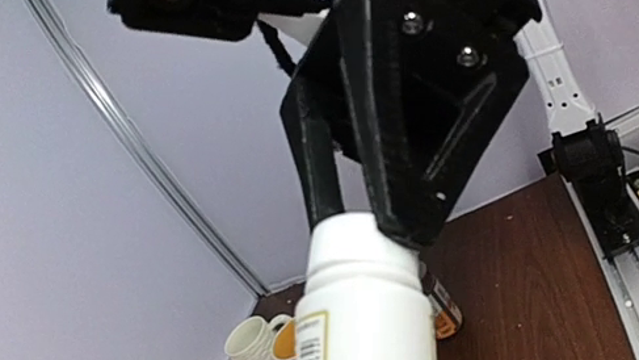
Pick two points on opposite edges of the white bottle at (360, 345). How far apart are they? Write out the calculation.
Actual size ≈ 3.1 cm
Opposite edges: (297, 346), (435, 344)
Size in the image = √((435 − 297)² + (346 − 344)²) = 138 px
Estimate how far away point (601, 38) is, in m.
0.648
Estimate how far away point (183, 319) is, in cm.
81.4
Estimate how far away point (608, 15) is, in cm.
62.7
